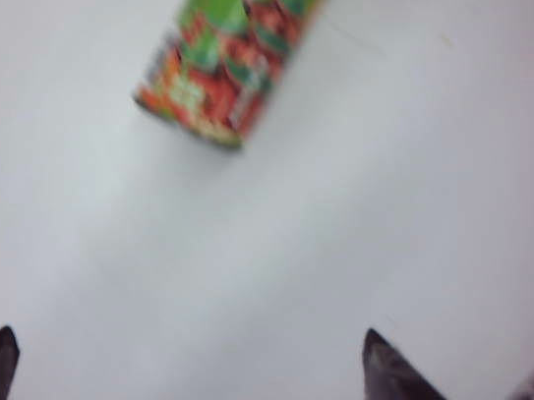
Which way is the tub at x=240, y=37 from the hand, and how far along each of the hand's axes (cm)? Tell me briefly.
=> 1.3 cm right, 3.1 cm up and 14.3 cm forward, relative to the hand.
